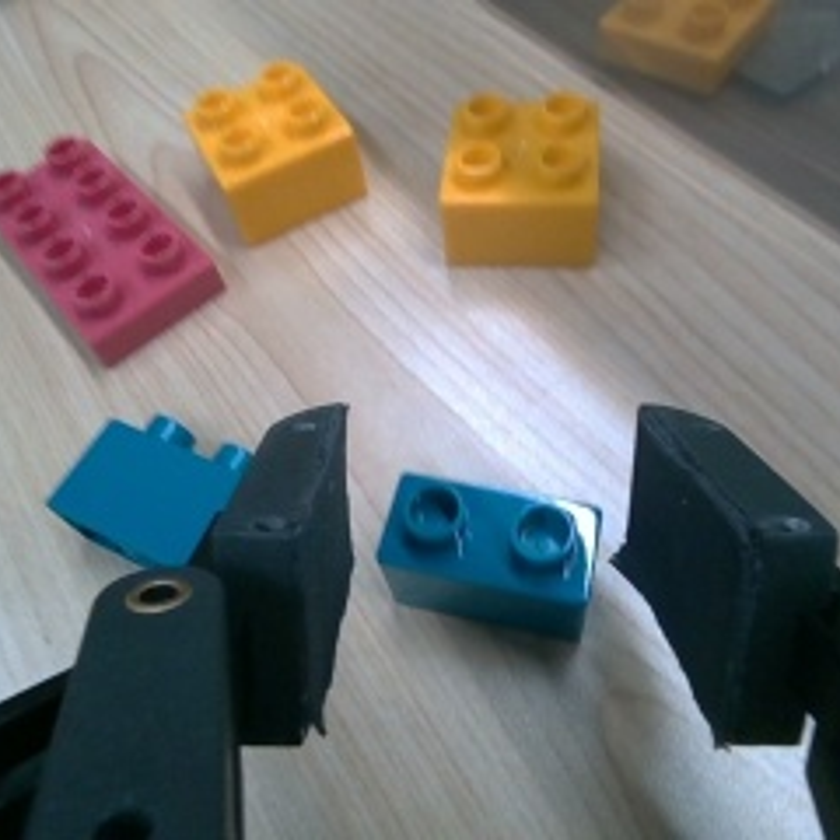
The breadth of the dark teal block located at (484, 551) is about 21 mm.
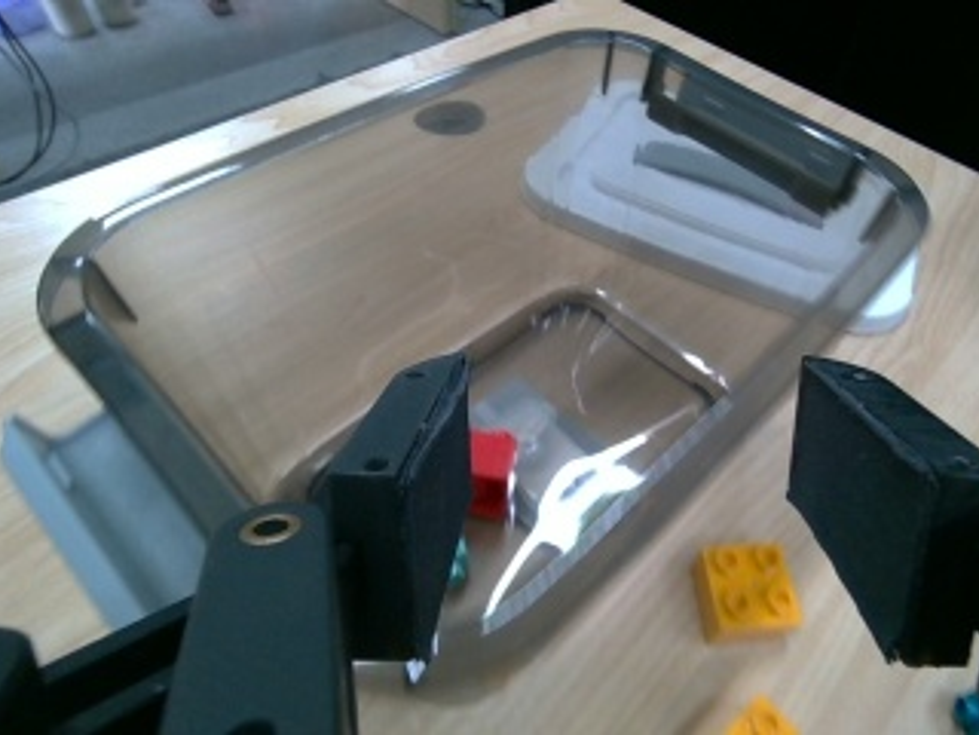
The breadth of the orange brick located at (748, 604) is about 34 mm.
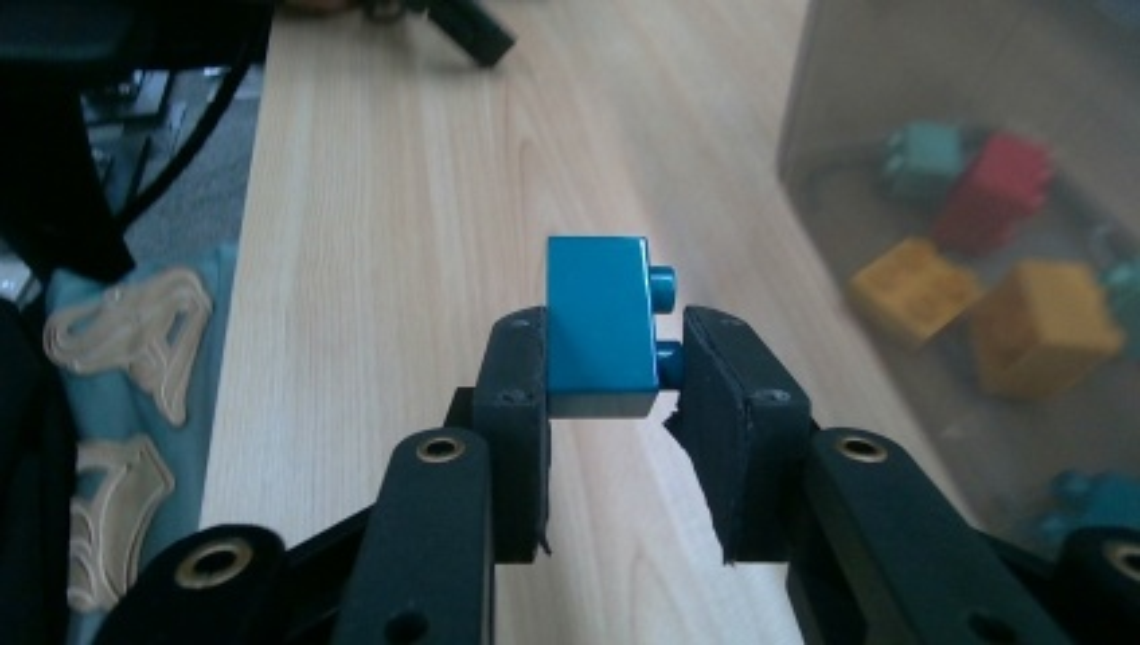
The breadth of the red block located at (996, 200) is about 18 mm.
